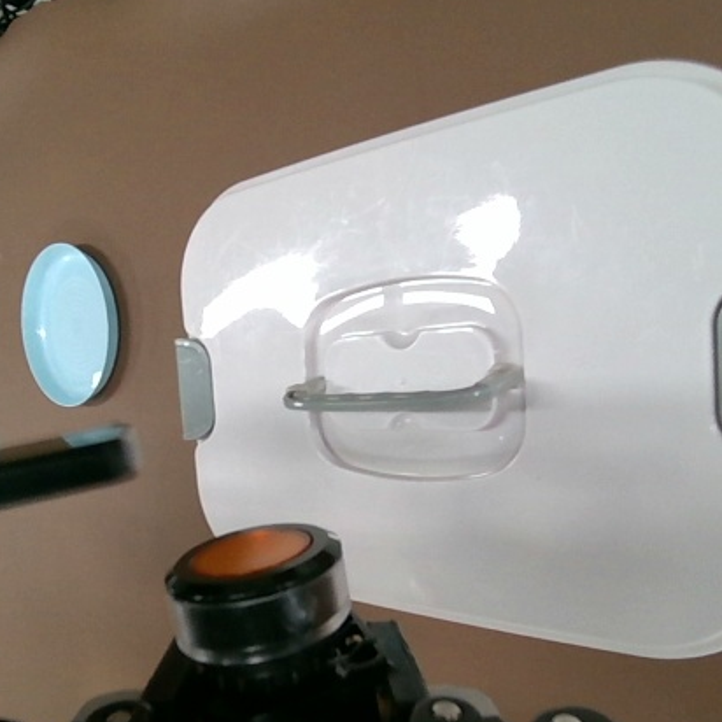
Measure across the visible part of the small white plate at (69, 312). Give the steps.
Real span ~ 18.3 cm
Edges: (70, 246), (70, 405)
Span in pixels = 405 - 246 = 159 px
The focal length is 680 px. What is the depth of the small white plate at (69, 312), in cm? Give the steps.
Depth = focal length * real span / span in pixels = 680 * 18.3 / 159 = 78.3 cm
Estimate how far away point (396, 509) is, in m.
0.34
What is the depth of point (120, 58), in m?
0.69
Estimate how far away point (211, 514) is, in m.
0.43
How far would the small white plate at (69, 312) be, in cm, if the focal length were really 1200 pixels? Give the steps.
Depth = focal length * real span / span in pixels = 1200 * 18.3 / 159 = 138.1 cm
